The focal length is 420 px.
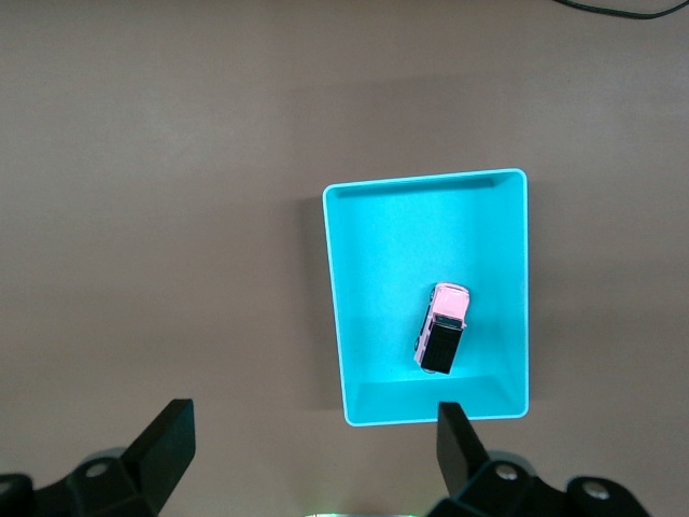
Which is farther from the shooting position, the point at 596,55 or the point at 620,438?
the point at 620,438

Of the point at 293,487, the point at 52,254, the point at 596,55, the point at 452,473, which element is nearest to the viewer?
the point at 452,473

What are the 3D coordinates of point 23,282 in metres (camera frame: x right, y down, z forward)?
(-0.503, 0.035, 0.641)

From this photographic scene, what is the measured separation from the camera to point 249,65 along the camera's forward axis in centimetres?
56.7

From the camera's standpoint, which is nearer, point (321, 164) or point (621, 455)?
point (321, 164)

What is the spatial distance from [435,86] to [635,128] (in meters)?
0.275

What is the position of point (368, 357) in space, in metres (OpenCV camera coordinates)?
(0.033, 0.148, 0.636)

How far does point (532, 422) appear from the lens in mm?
639

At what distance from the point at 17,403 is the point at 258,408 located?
0.402 metres

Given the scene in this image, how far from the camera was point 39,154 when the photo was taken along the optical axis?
0.604m

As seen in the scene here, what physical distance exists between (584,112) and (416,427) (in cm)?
51.5

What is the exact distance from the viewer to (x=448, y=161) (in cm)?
57.6

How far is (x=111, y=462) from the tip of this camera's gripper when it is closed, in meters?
0.075

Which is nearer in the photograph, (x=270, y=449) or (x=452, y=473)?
(x=452, y=473)

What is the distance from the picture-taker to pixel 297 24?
21.81 inches

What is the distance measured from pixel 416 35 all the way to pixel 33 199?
23.67 inches

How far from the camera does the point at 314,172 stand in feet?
1.932

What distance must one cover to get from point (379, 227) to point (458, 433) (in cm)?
48.4

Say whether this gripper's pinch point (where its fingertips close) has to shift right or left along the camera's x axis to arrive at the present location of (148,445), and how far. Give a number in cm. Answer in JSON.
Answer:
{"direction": "left", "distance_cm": 4.6}

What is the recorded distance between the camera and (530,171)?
1.879ft

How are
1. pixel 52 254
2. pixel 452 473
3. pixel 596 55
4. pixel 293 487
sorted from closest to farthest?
pixel 452 473
pixel 596 55
pixel 52 254
pixel 293 487

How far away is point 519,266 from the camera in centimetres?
50.6

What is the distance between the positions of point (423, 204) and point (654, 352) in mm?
407

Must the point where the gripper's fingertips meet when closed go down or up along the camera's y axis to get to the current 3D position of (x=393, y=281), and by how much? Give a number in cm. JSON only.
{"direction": "up", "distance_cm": 2.8}

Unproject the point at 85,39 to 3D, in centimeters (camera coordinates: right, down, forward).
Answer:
(-36.2, -30.6, 57.2)

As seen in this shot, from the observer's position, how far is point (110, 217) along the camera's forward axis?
61.6cm

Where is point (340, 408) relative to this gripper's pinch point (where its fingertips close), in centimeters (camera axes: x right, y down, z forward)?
(0.1, 17.3, 48.9)
